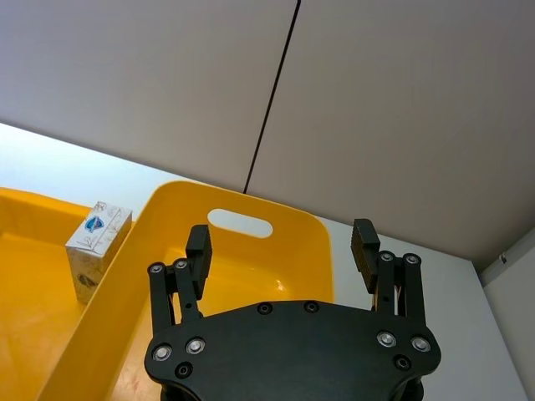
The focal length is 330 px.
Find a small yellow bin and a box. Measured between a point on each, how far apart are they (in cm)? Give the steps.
Small yellow bin: at (281, 266), depth ≈ 43.4 cm
Box: at (94, 246), depth ≈ 29.2 cm
Difference across the image ≈ 17.9 cm
Depth difference = 43.4 - 29.2 = 14.2 cm
Distance = √(difference across the image² + depth difference²) = √(17.9² + 14.2²) = 22.8 cm
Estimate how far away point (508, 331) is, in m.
0.492
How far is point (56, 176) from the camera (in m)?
0.459
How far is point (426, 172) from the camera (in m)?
0.452
